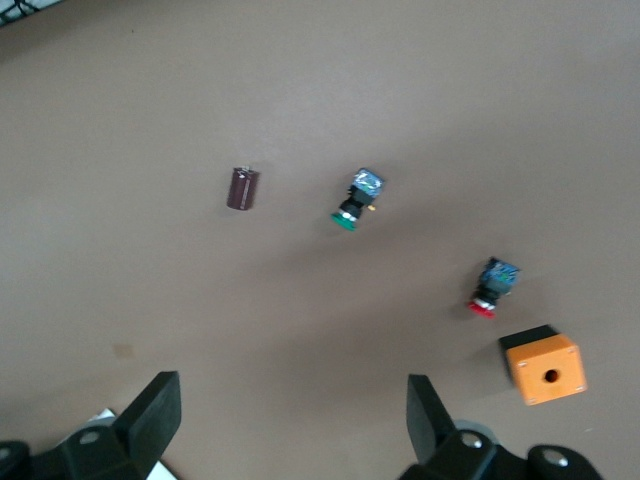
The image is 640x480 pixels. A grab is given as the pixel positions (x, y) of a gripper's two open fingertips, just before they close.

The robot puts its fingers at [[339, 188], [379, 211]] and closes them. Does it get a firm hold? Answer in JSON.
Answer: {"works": true}

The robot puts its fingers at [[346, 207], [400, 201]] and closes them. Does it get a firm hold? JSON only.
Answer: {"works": false, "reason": "finger_hits_object"}

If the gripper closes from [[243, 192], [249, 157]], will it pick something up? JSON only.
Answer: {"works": false, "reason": "finger_hits_object"}

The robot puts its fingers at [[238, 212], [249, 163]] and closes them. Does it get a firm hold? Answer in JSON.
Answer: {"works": true}

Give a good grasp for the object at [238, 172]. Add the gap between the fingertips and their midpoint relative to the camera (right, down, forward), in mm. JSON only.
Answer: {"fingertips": [[225, 183], [261, 193]], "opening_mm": 50, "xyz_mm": [-105, -71, 515]}

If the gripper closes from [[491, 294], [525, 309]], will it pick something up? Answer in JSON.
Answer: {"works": false, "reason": "finger_hits_object"}

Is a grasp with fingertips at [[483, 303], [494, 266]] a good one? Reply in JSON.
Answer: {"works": false, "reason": "too_narrow"}

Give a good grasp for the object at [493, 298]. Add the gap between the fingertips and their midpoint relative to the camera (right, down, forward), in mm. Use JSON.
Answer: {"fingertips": [[466, 276], [511, 293]], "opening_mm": 68, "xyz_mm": [231, 60, 535]}

